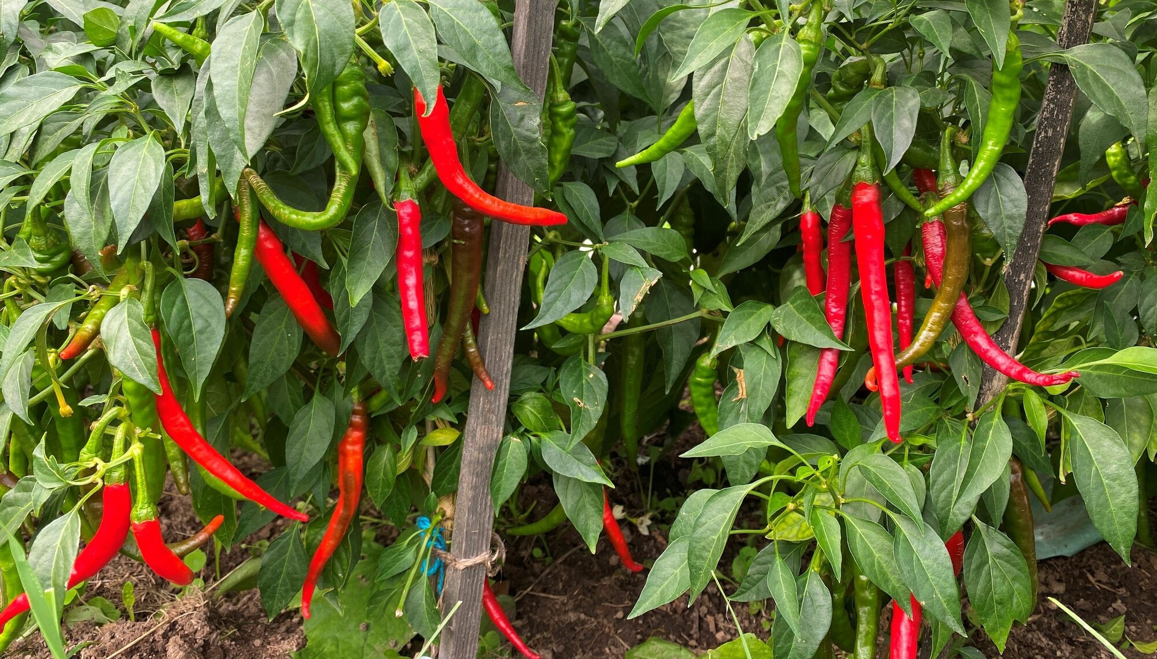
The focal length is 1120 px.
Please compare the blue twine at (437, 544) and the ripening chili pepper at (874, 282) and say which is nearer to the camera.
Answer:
the ripening chili pepper
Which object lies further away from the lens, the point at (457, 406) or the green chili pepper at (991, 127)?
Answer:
the point at (457, 406)
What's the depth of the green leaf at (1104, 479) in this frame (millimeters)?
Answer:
575 mm
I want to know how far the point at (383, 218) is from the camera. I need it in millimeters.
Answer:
606 mm
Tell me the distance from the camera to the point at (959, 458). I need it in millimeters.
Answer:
610 mm
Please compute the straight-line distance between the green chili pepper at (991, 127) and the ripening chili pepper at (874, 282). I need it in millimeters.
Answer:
98 mm
